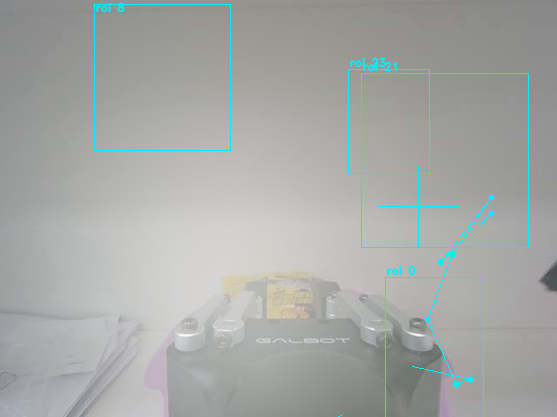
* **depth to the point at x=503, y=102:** 350 millimetres.
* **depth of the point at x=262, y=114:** 359 millimetres.
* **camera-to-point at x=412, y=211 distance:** 385 millimetres.
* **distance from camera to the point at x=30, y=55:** 345 millimetres.
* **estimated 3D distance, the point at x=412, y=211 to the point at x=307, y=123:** 155 millimetres.
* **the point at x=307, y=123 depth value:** 361 millimetres.
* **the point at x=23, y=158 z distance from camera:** 374 millimetres.
